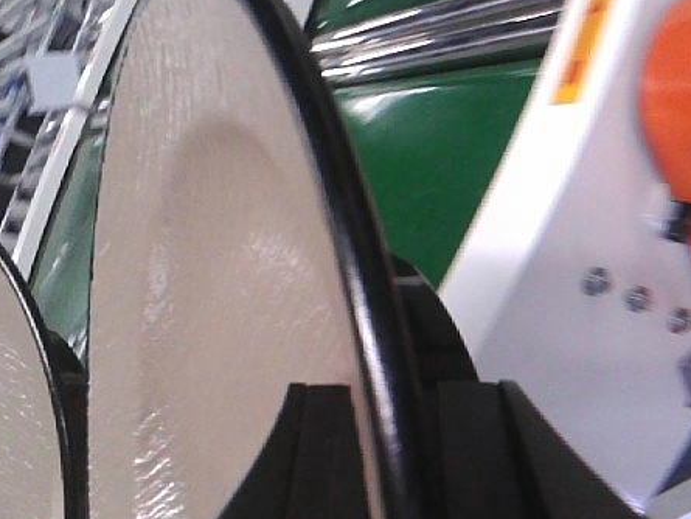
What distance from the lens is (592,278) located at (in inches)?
15.02

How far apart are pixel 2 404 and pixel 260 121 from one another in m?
0.249

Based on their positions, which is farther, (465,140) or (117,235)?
(465,140)

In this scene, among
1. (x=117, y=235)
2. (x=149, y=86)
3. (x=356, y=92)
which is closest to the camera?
(x=149, y=86)

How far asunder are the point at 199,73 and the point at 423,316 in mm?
82

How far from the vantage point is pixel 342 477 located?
0.090m

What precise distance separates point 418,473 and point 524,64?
0.515m

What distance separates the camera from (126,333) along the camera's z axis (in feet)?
0.800

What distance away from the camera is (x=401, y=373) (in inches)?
3.92

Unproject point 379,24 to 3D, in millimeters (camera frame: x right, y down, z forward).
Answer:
(37, -254, 816)

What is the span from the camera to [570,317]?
0.382 meters

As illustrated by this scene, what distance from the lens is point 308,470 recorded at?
0.092 meters

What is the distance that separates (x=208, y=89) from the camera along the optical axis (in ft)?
0.555

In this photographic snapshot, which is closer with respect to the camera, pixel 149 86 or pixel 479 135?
pixel 149 86

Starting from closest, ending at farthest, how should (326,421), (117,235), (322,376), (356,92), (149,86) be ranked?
(326,421) < (322,376) < (149,86) < (117,235) < (356,92)

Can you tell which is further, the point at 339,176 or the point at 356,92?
the point at 356,92

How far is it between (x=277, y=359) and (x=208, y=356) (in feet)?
0.136

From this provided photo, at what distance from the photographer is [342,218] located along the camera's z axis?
11.0 centimetres

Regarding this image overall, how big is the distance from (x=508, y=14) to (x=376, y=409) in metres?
0.570

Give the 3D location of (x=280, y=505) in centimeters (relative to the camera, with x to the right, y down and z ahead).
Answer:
(-0.7, 2.7, 8.7)

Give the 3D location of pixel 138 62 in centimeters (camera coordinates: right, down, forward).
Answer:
(-5.4, -5.1, 20.2)

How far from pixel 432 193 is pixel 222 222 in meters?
0.415

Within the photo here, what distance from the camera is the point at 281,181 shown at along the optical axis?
0.520ft
